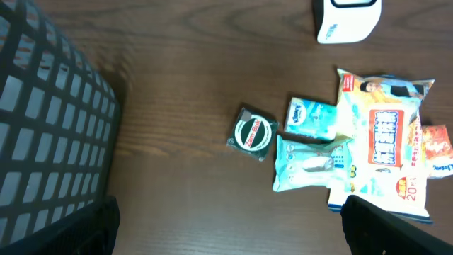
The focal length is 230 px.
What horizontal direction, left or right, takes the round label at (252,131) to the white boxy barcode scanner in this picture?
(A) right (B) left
(A) right
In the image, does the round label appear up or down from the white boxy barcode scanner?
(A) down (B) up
(A) down
